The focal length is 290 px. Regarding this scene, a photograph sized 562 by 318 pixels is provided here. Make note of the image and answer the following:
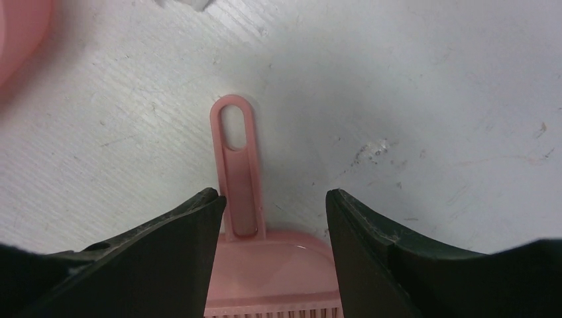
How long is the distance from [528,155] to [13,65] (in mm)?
265

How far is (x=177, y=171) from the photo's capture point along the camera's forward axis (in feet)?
0.51

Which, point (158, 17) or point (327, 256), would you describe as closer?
point (158, 17)

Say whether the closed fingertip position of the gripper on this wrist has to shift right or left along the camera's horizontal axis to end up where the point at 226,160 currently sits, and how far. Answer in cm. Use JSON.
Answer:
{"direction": "left", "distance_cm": 2.5}

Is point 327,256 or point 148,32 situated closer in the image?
point 148,32

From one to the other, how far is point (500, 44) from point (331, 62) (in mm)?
82

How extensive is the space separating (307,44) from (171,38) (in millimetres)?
63

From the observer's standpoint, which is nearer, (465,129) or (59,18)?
(59,18)

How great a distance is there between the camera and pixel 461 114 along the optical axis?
14.8cm

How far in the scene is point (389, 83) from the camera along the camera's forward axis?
0.14 metres

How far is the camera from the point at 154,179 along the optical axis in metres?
0.16

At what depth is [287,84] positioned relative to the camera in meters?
0.14

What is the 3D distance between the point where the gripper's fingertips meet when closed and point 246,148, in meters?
0.03

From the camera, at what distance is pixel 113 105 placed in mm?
144

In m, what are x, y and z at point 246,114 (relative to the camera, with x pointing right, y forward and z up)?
(-0.016, 0.145, 0.022)

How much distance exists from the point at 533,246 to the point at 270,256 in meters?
0.15

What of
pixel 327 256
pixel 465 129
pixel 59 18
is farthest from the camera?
pixel 327 256

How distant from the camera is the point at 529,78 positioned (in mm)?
142

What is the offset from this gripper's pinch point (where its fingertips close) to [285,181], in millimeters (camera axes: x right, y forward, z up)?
(7, 10, 6)

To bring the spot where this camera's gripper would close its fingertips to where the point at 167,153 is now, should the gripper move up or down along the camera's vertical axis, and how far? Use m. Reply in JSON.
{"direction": "up", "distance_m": 0.021}

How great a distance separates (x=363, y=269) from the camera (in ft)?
0.29

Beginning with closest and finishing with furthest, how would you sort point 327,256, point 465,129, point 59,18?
point 59,18 → point 465,129 → point 327,256

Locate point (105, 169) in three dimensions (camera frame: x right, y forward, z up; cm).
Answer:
(-9.4, 15.6, -0.6)

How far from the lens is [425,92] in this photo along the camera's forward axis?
14.4 cm

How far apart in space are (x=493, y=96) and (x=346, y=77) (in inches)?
3.04

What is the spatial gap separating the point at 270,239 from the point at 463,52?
0.460 ft

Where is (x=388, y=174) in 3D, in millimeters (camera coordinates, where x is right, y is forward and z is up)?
(61, 159, -9)
